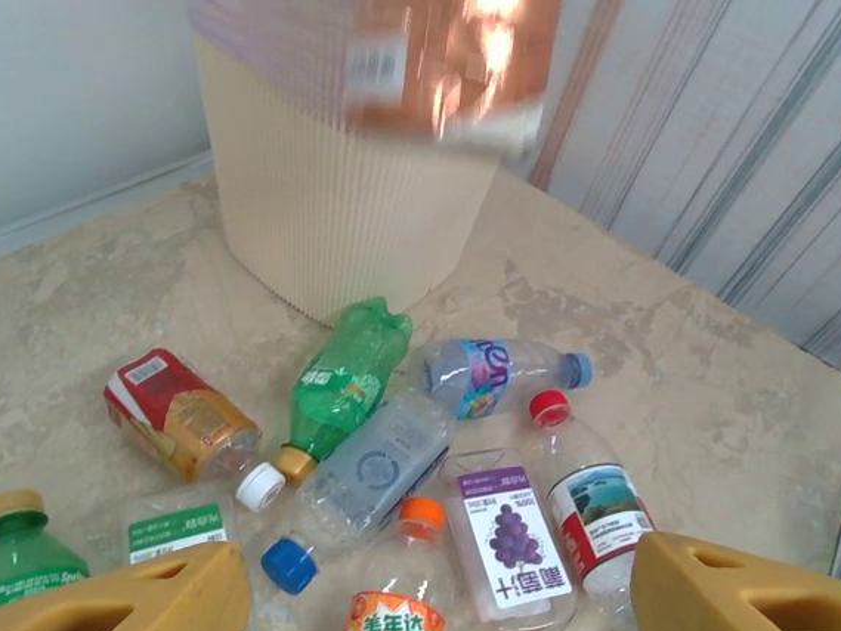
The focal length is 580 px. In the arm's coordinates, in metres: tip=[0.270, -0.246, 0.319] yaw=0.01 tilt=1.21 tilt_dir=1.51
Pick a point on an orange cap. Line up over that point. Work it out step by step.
Orange cap: pixel (423, 513)
Going straight down, the gripper lands: below the picture
Offset right in the picture ≈ 0.043 m
Offset up in the picture ≈ 0.141 m
Picture right, in the arm's axes = (cos(yaw), sin(yaw)) = (cos(0.01), sin(0.01)) = (1.000, 0.010)
Picture up, in the arm's axes = (-sin(yaw), cos(yaw)) = (-0.010, 1.000)
Move = offset right × picture right + offset up × picture up = 0.043 × (1.000, 0.010) + 0.141 × (-0.010, 1.000) = (0.042, 0.141) m
Target = tip + move = (0.270, -0.246) + (0.042, 0.141) = (0.312, -0.105) m
Length of the move = √(0.042² + 0.141²) = 0.147 m
Lined up to begin with (within 0.02 m)? 0.147 ≥ 0.02, so no
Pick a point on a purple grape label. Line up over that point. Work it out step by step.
Purple grape label: pixel (503, 540)
Going straight down, the gripper lands: below the picture
Offset right in the picture ≈ 0.098 m
Offset up in the picture ≈ 0.129 m
Picture right, in the arm's axes = (cos(yaw), sin(yaw)) = (cos(0.01), sin(0.01)) = (1.000, 0.010)
Picture up, in the arm's axes = (-sin(yaw), cos(yaw)) = (-0.010, 1.000)
Move = offset right × picture right + offset up × picture up = 0.098 × (1.000, 0.010) + 0.129 × (-0.010, 1.000) = (0.097, 0.130) m
Target = tip + move = (0.270, -0.246) + (0.097, 0.130) = (0.367, -0.116) m
Length of the move = √(0.097² + 0.130²) = 0.162 m
Lined up to begin with (within 0.02 m)? 0.162 ≥ 0.02, so no
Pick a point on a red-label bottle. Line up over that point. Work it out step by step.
Red-label bottle: pixel (175, 414)
Going straight down, the gripper lands: below the picture
Offset right in the picture ≈ -0.125 m
Offset up in the picture ≈ 0.184 m
Picture right, in the arm's axes = (cos(yaw), sin(yaw)) = (cos(0.01), sin(0.01)) = (1.000, 0.010)
Picture up, in the arm's axes = (-sin(yaw), cos(yaw)) = (-0.010, 1.000)
Move = offset right × picture right + offset up × picture up = -0.125 × (1.000, 0.010) + 0.184 × (-0.010, 1.000) = (-0.127, 0.183) m
Target = tip + move = (0.270, -0.246) + (-0.127, 0.183) = (0.143, -0.063) m
Length of the move = √((-0.127)² + 0.183²) = 0.223 m
Lined up to begin with (within 0.02 m)? 0.223 ≥ 0.02, so no
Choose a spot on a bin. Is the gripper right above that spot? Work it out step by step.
Bin: pixel (333, 206)
Going straight down, the gripper lands: below the picture
Offset right in the picture ≈ -0.045 m
Offset up in the picture ≈ 0.316 m
Picture right, in the arm's axes = (cos(yaw), sin(yaw)) = (cos(0.01), sin(0.01)) = (1.000, 0.010)
Picture up, in the arm's axes = (-sin(yaw), cos(yaw)) = (-0.010, 1.000)
Move = offset right × picture right + offset up × picture up = -0.045 × (1.000, 0.010) + 0.316 × (-0.010, 1.000) = (-0.048, 0.316) m
Target = tip + move = (0.270, -0.246) + (-0.048, 0.316) = (0.222, 0.070) m
Length of the move = √((-0.048)² + 0.316²) = 0.320 m
Lined up (within 0.02 m)? 0.320 ≥ 0.02, so no
